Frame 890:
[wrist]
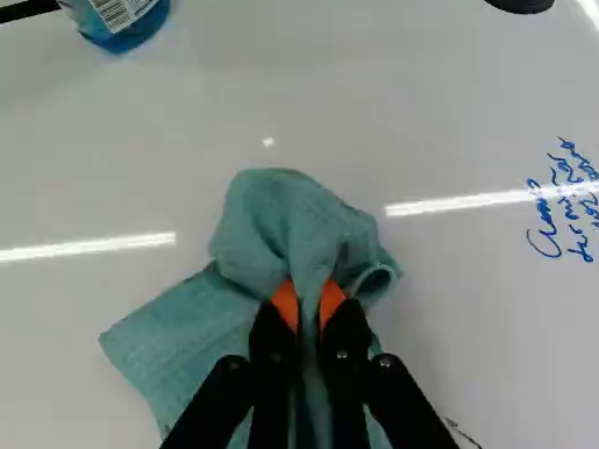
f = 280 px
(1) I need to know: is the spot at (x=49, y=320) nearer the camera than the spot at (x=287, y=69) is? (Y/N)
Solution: Y
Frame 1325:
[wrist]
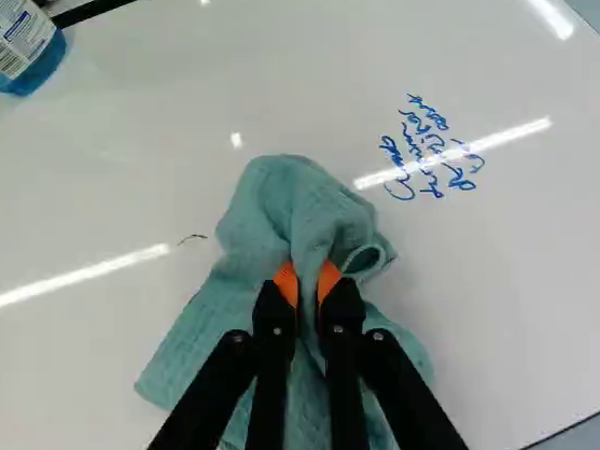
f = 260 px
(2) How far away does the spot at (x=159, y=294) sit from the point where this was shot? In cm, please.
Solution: 21.9cm
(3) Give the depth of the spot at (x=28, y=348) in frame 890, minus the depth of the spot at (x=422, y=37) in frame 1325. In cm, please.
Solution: -7.5cm
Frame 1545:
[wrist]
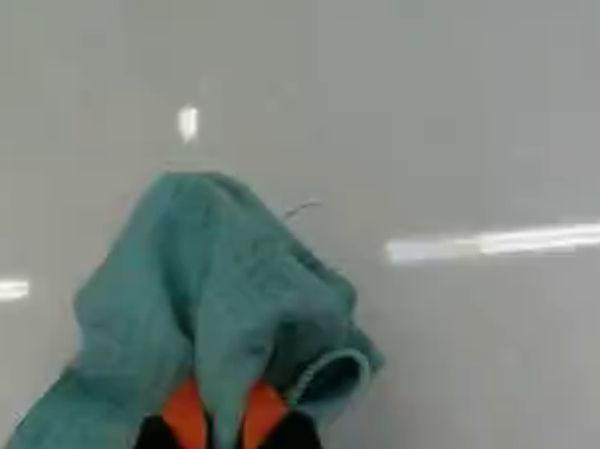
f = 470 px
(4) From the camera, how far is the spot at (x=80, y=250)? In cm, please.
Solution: 23.0cm
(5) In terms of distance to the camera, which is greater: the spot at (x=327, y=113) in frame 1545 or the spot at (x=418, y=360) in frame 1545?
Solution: the spot at (x=327, y=113) in frame 1545
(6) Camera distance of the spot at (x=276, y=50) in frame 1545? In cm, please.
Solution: 30.2cm
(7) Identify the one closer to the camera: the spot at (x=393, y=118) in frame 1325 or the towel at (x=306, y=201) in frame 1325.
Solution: the towel at (x=306, y=201) in frame 1325
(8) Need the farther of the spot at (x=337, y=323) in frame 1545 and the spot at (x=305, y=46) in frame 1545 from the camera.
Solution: the spot at (x=305, y=46) in frame 1545
